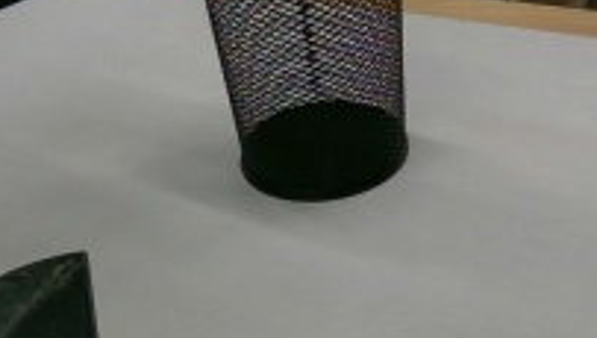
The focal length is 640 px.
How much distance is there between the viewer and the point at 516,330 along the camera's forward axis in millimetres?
209

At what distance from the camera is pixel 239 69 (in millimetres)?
267

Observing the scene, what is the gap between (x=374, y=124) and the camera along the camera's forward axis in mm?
278

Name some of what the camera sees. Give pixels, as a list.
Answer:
- mesh cup (313, 63)

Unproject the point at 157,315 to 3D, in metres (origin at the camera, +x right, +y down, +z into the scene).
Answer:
(-0.053, 0.056, 0.240)

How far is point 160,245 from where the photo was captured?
0.28 metres

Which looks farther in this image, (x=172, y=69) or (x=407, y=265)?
(x=172, y=69)

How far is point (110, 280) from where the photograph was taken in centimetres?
26.2

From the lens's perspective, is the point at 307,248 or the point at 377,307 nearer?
the point at 377,307

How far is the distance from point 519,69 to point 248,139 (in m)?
0.17

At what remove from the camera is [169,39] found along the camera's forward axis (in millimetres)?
484

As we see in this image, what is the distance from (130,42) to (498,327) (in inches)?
14.56

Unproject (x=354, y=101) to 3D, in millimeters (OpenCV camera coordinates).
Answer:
(23, -27, 267)

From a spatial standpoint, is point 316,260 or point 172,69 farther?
point 172,69

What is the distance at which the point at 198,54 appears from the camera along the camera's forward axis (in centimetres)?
45.2

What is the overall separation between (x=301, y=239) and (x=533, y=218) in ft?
0.31

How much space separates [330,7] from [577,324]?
0.14 m

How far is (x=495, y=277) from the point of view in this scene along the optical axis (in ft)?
0.76
